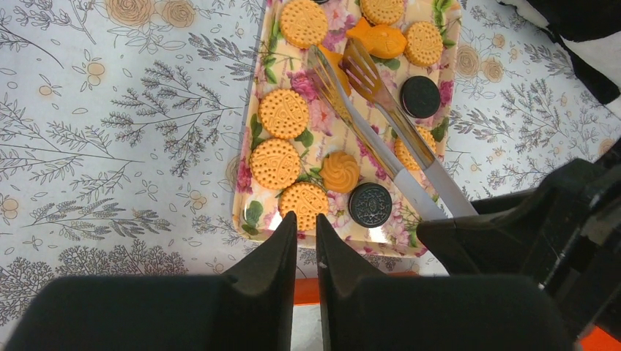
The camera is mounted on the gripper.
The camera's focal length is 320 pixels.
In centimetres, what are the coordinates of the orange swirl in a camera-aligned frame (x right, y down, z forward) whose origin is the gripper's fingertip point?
2.9, -2.5, 16.0

